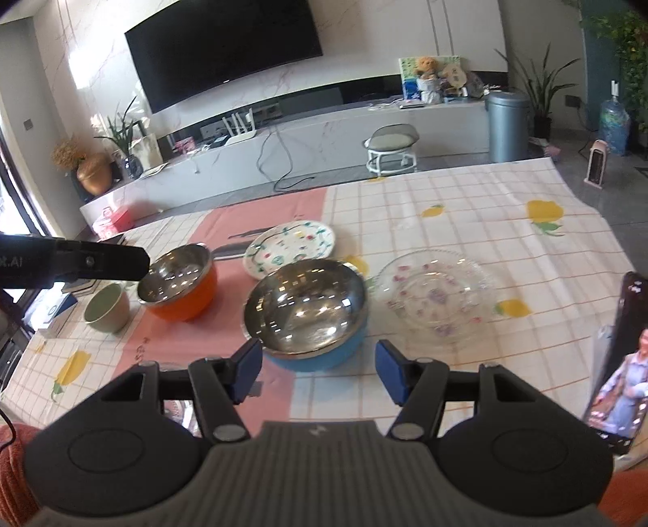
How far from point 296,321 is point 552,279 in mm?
331

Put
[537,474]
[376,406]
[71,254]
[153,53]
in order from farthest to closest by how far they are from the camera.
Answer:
[153,53] > [376,406] > [71,254] > [537,474]

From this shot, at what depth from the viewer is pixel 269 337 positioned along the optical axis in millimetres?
301

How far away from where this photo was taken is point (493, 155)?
1436mm

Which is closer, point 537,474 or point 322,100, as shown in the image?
point 537,474

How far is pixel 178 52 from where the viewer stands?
4.541 ft

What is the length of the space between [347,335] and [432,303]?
13.9 cm

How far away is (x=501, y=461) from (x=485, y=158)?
186.5cm

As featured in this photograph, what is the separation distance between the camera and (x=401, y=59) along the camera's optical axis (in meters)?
1.46

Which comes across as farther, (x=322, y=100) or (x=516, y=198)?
(x=322, y=100)

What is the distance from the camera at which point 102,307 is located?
0.45 m

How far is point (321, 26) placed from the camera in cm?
135.9

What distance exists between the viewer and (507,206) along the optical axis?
0.45m

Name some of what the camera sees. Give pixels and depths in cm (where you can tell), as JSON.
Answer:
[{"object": "orange steel-lined bowl", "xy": [178, 284]}, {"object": "phone", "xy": [620, 373]}, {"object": "small green cup-bowl", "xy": [107, 308]}, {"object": "painted white plate", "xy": [290, 247], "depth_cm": 48.5}, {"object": "clear glass plate", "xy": [435, 296]}, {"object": "blue steel-lined bowl", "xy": [308, 316], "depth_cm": 31.7}]

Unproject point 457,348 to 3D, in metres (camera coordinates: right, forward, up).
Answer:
(0.145, 0.288, -0.079)

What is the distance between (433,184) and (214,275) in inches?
17.11

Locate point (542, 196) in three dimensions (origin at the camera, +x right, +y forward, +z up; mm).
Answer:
(423, 450, 146)

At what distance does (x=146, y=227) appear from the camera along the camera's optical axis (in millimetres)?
759
